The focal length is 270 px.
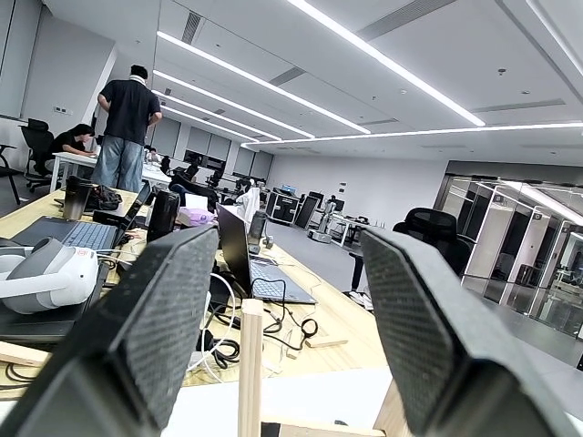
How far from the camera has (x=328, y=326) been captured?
2.558ft

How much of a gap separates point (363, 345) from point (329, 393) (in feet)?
0.816

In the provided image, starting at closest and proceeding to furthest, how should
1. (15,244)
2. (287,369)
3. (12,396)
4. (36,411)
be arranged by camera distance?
(36,411) → (12,396) → (287,369) → (15,244)

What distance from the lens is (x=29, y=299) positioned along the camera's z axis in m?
0.425

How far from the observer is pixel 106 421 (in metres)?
0.052

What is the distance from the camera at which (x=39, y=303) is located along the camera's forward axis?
0.432m

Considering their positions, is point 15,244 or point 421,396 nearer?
point 421,396

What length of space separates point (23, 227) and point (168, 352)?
1.120m

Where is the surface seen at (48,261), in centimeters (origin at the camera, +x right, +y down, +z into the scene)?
(-41.7, 6.0, 47.5)

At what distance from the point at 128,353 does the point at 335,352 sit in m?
0.678

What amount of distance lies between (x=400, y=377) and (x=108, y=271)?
2.700 ft

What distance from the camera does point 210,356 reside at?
20.54 inches

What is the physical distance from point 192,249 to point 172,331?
0.023 metres

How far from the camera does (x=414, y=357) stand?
66 millimetres

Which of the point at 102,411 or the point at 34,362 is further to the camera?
the point at 34,362

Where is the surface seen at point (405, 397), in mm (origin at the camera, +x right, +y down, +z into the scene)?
(29, 44, 71)

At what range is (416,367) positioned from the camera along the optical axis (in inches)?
2.58

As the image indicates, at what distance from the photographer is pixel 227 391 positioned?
452 mm

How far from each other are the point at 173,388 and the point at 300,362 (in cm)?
57.5

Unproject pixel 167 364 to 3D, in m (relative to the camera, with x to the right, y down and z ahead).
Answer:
(-0.029, 0.033, 0.066)

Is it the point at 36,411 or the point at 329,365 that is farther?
the point at 329,365

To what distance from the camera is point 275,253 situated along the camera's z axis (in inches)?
57.81

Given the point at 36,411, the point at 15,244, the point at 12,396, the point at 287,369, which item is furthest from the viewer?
the point at 15,244
